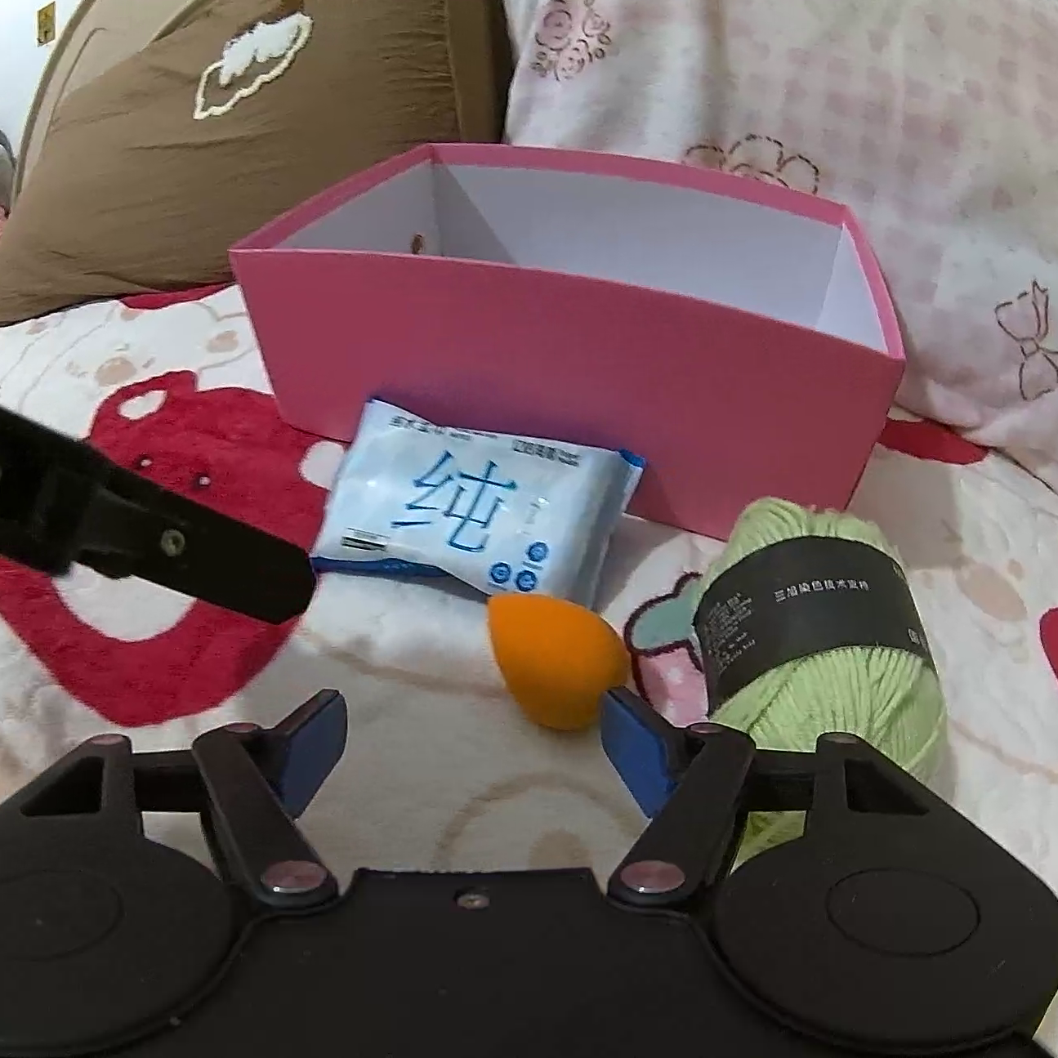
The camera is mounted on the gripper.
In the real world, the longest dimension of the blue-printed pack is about 11.7 cm.
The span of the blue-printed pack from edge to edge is 6.0 cm.
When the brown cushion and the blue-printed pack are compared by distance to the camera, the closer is the blue-printed pack.
